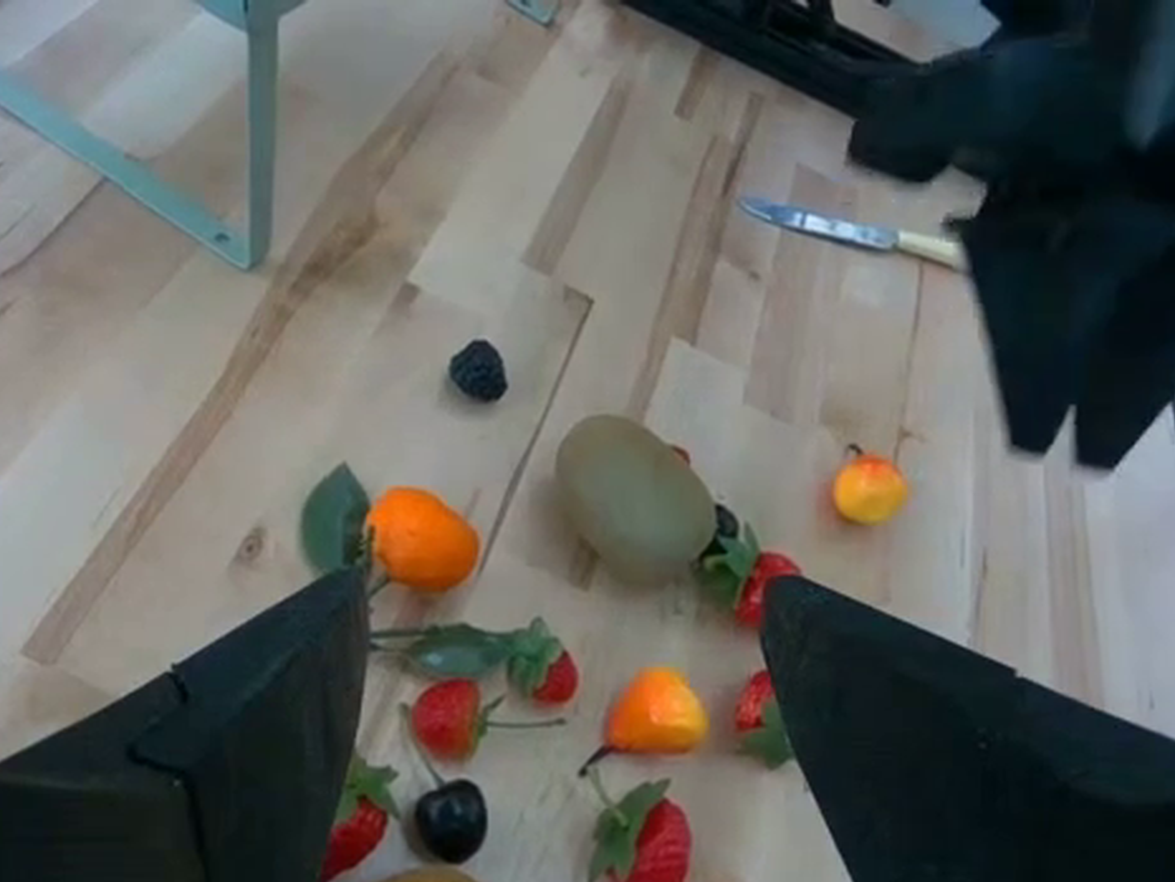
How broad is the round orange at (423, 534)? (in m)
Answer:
0.041 m.
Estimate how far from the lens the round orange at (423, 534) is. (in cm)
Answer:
28.6 cm.
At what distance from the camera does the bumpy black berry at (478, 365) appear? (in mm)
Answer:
357 mm.
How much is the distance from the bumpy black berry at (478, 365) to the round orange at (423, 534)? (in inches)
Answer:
3.9 in.
